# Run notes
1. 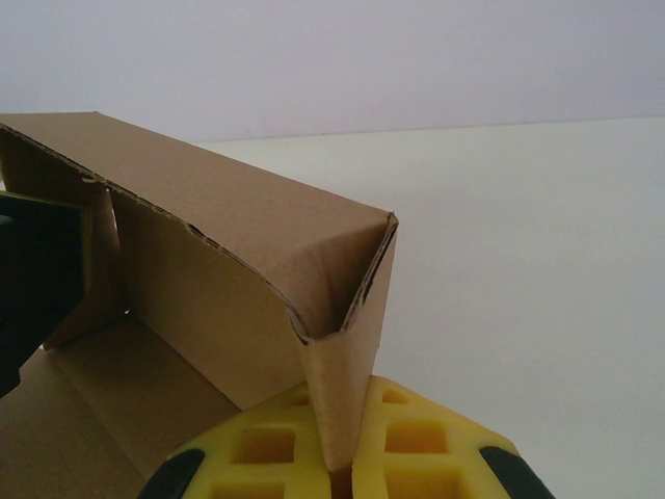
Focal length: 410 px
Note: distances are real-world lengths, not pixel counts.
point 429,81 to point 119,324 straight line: 0.39 metres
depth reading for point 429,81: 0.45 metres
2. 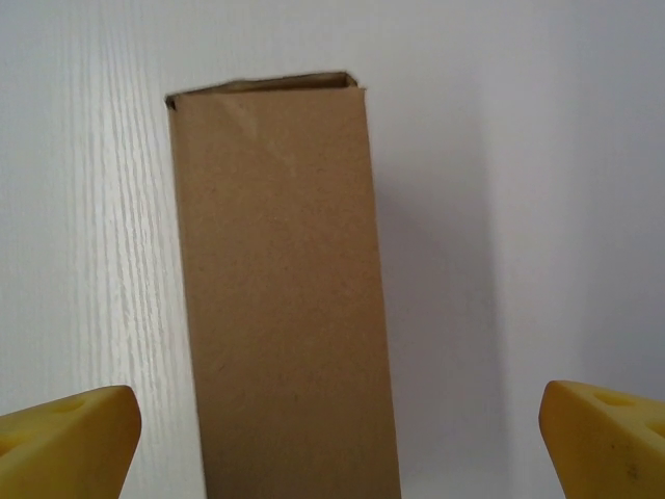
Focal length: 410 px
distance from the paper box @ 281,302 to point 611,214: 0.18 metres
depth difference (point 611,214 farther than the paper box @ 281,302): 0.10 metres
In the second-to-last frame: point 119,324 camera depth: 0.22 metres
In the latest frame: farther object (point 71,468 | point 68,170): point 68,170
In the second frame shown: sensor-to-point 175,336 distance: 0.18 metres
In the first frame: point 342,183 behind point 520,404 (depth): 0.19 metres
